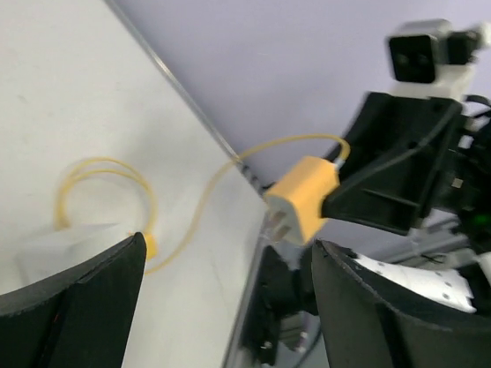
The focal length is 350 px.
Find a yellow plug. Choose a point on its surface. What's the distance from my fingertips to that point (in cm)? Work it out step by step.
Where the fingertips would meet: pixel (228, 245), depth ≈ 14.9 cm
Yellow plug: pixel (293, 199), depth ≈ 20.6 cm
Ahead = object depth - fingertip depth = 20.6 - 14.9 = 5.7 cm
Right of the fingertips ≈ 3.6 cm
Down from the fingertips ≈ -2.0 cm
Total distance = sqrt(ahead^2 + right^2 + down^2) = sqrt(5.7^2 + 3.6^2 + (-2.0)^2) = 7.0 cm
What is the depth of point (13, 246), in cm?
29.6
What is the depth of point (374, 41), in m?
0.555
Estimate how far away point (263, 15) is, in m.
0.569
